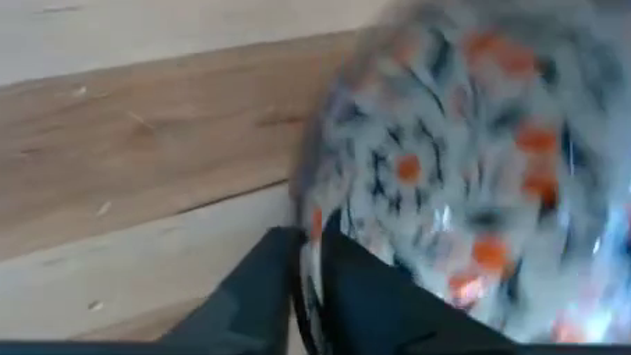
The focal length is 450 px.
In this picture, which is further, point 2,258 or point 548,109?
point 548,109

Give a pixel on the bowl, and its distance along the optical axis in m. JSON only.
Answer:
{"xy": [504, 141], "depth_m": 0.130}

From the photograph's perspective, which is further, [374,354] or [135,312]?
[135,312]

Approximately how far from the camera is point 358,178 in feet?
0.385

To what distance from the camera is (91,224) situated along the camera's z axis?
0.393 feet

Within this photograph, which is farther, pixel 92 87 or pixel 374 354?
pixel 92 87

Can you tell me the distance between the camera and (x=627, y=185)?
0.138 meters

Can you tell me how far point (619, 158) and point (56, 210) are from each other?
158 millimetres

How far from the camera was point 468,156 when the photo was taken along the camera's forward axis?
0.128 meters

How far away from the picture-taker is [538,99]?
13.2 cm

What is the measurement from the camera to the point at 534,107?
132 millimetres

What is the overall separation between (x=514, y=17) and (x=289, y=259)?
0.304 feet

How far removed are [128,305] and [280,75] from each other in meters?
0.083

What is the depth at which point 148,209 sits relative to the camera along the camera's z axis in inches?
4.97

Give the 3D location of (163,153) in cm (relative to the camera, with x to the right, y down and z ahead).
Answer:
(-4.3, -0.7, 12.5)

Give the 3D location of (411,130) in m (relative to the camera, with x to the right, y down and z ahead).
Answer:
(0.025, -0.013, 0.122)

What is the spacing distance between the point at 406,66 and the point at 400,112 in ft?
0.041

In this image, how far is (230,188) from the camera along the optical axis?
0.137m
